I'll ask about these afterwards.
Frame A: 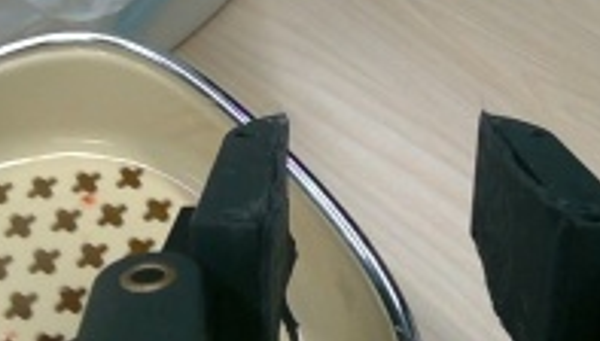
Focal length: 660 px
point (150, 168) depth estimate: 17.3 centimetres.
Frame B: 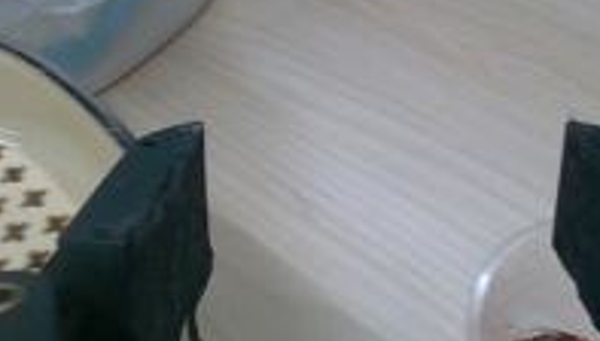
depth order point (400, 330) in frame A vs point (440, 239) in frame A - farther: Point (440, 239) in frame A.
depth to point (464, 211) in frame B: 29.4 centimetres.
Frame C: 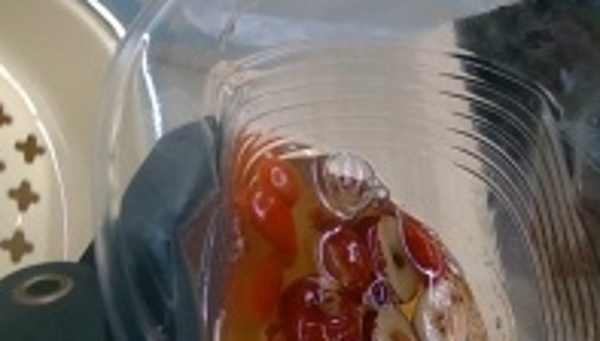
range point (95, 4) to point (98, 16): 0.3 centimetres.
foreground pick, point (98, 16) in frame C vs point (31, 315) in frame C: Point (31, 315) in frame C.
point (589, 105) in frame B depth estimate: 32.5 centimetres.
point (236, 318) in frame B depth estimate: 27.4 centimetres.
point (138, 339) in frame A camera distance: 6.2 centimetres.
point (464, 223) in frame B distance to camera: 29.0 centimetres.
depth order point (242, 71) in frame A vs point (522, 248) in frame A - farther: Point (242, 71) in frame A.
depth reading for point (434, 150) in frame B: 31.6 centimetres.
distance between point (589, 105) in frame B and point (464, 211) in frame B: 9.3 centimetres.
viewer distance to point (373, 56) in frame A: 32.6 centimetres.
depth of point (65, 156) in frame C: 17.4 centimetres.
